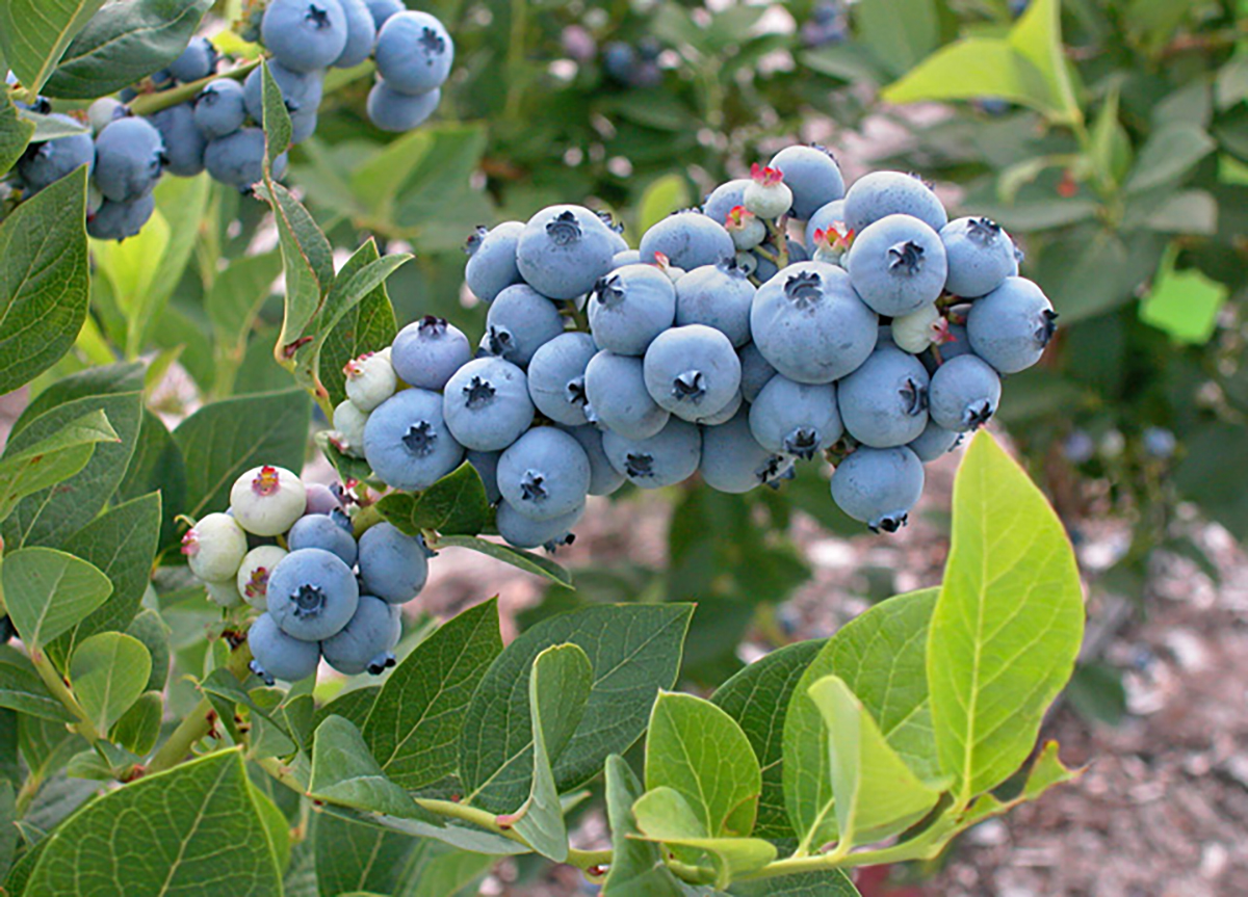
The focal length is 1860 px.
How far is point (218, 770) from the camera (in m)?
0.231
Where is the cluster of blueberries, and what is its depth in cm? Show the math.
Location: (707, 350)
Edges: (333, 416), (1042, 296)
Apparent span = sqrt((1042 - 333)**2 + (416 - 296)**2) = 719 px
True span ~ 10.0 cm
Depth = focal length * true span / apparent span = 1860 * 10.0 / 719 = 25.9 cm
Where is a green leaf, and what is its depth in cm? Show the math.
Location: (999, 623)
Edges: (985, 790), (1012, 460)
Apparent span = sqrt((1012 - 985)**2 + (790 - 460)**2) = 331 px
True span ~ 4.2 cm
Depth = focal length * true span / apparent span = 1860 * 4.2 / 331 = 23.6 cm
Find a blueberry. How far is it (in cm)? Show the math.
Location: (812, 323)
Edges: (759, 287), (865, 360)
Apparent span = sqrt((865 - 759)**2 + (360 - 287)**2) = 129 px
True span ~ 1.7 cm
Depth = focal length * true span / apparent span = 1860 * 1.7 / 129 = 24.5 cm
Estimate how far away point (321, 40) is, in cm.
31.1
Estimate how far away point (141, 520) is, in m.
0.301
